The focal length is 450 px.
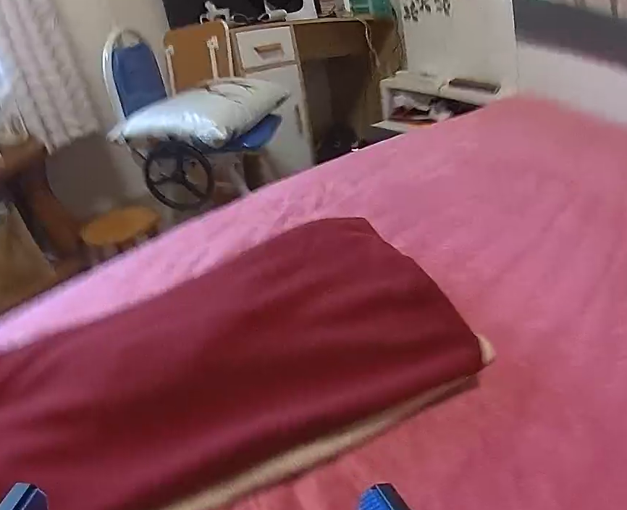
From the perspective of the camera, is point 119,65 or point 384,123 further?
point 384,123

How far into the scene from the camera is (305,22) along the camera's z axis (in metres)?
1.756

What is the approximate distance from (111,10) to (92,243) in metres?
1.159

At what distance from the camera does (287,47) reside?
1740 mm

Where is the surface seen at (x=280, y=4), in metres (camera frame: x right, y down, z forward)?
(-0.072, -1.115, 1.767)

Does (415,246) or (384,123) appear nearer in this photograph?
(415,246)

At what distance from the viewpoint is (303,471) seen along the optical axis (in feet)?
0.890

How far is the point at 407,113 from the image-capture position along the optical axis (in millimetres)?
1906

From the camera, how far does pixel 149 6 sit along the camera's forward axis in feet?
5.734

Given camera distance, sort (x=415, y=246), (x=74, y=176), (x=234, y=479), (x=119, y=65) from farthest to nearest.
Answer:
(x=74, y=176) → (x=119, y=65) → (x=415, y=246) → (x=234, y=479)

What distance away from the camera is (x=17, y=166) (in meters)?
1.120

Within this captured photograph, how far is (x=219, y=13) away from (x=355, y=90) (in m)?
0.793

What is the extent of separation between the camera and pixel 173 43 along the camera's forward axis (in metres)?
1.669

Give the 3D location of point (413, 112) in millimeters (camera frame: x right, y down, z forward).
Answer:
(460, -636, 1892)

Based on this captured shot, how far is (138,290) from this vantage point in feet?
1.639

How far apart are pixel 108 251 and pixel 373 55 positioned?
5.156ft

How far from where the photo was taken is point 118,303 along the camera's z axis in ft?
1.571

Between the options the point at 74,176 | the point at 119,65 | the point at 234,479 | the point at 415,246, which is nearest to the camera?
the point at 234,479

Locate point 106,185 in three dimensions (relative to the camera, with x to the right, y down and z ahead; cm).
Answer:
(-88.5, -33.8, 182.0)

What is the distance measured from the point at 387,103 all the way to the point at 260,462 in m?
1.915

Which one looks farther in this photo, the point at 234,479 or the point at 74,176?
the point at 74,176

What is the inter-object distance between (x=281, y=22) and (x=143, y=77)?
678 millimetres

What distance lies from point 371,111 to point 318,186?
161.6 cm
